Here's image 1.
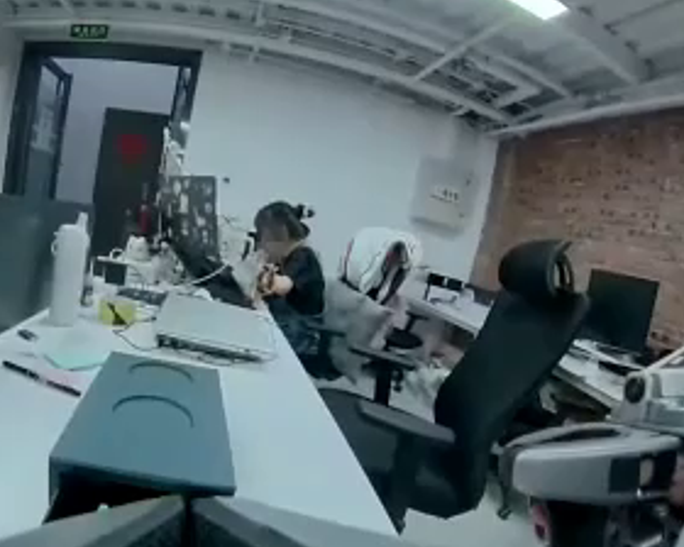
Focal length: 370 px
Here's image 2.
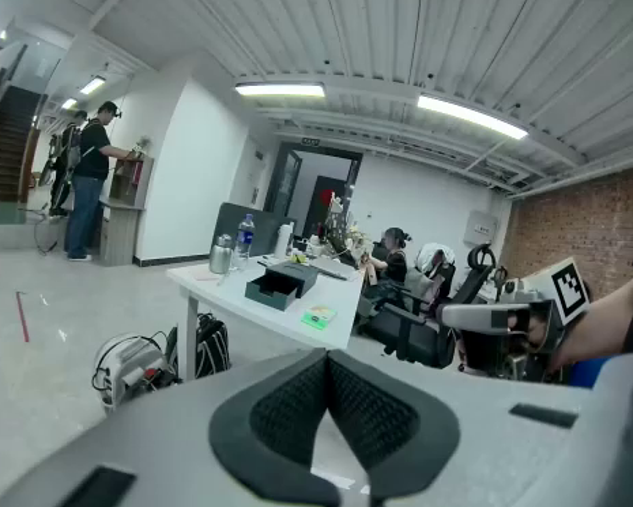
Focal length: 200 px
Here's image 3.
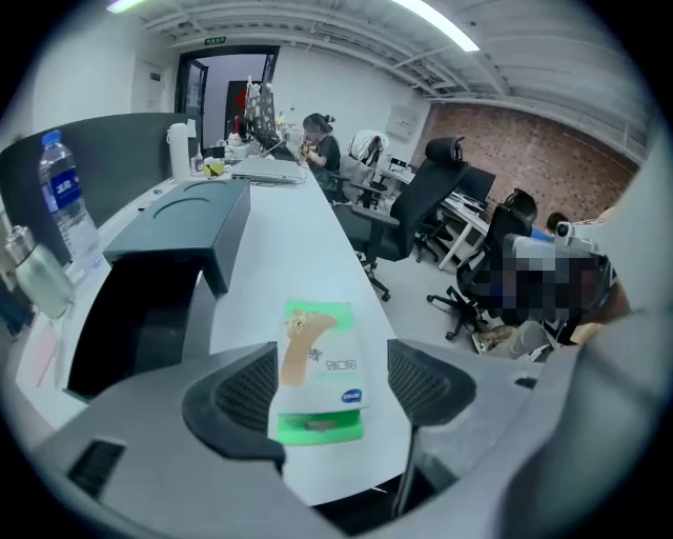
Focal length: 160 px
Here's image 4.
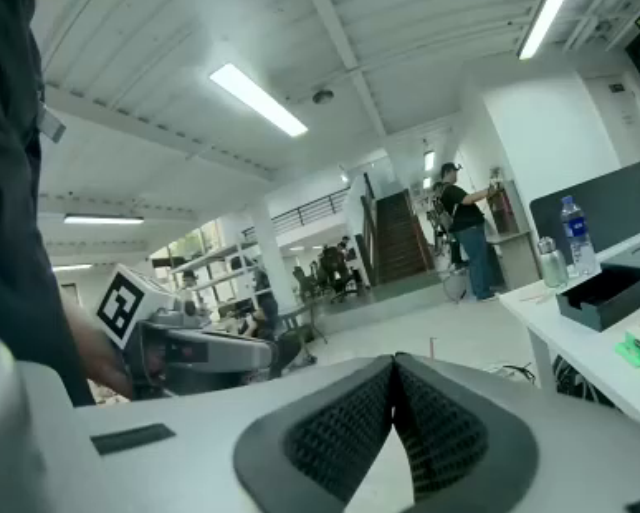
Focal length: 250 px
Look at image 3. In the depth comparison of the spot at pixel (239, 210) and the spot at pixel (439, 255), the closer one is the spot at pixel (239, 210).
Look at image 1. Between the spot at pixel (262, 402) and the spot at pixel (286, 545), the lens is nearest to the spot at pixel (286, 545).
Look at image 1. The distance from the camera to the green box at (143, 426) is 27.7 centimeters.
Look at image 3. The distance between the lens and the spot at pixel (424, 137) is 267.3 centimeters.
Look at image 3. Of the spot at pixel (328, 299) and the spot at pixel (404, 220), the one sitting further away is the spot at pixel (404, 220).
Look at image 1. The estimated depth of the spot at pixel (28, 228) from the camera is 47.1 centimeters.
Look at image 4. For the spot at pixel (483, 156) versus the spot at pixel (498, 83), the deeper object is the spot at pixel (483, 156).
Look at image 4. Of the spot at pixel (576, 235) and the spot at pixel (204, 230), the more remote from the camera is the spot at pixel (204, 230).
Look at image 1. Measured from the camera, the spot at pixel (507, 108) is 402.4 centimeters away.
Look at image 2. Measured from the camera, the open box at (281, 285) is 71.0 centimeters away.
